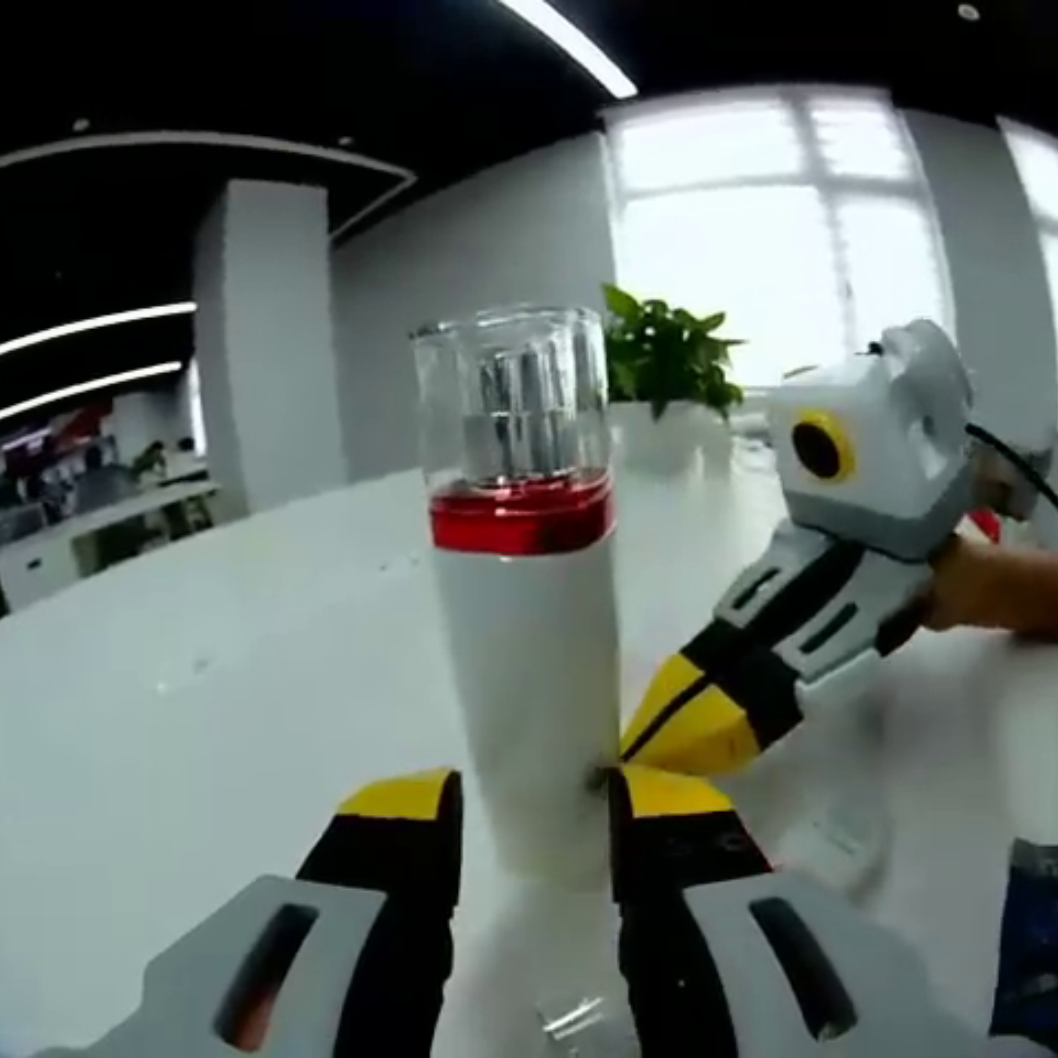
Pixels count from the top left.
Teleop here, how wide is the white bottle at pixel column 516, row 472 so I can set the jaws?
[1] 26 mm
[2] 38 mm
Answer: 2
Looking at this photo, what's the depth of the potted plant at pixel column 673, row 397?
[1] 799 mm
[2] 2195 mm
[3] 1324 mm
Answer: 1
